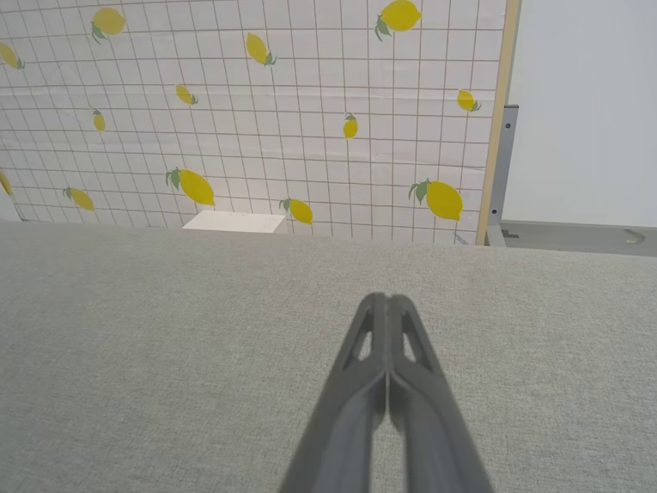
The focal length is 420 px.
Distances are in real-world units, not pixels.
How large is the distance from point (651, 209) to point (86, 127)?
4.551 feet

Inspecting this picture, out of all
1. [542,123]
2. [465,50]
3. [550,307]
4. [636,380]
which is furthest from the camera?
[542,123]

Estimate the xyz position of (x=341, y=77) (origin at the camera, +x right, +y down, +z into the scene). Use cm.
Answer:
(2.9, -33.2, 85.3)

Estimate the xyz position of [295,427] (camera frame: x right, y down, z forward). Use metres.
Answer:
(-0.019, 0.108, 0.250)

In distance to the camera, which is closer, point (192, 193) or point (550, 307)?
point (550, 307)

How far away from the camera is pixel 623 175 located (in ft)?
3.137

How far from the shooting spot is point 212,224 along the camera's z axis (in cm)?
103.4

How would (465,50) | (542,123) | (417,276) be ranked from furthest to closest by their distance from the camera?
(542,123), (465,50), (417,276)

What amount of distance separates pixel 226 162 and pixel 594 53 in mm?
843

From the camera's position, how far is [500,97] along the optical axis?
0.792 m

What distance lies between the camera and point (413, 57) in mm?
800

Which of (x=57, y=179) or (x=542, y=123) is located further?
(x=57, y=179)

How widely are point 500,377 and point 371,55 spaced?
28.11 inches

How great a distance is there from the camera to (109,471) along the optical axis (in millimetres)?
239

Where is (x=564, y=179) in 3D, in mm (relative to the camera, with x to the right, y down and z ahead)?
(584, -165, 997)

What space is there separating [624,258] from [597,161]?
0.687 m

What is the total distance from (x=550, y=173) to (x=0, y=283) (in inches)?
41.56

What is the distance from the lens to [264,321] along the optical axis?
337 millimetres

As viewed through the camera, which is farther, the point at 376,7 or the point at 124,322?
the point at 376,7

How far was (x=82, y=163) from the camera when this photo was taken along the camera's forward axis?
3.676ft

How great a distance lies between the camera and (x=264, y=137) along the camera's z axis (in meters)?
0.960

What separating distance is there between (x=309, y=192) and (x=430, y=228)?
291 millimetres

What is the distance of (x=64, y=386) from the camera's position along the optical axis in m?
0.296
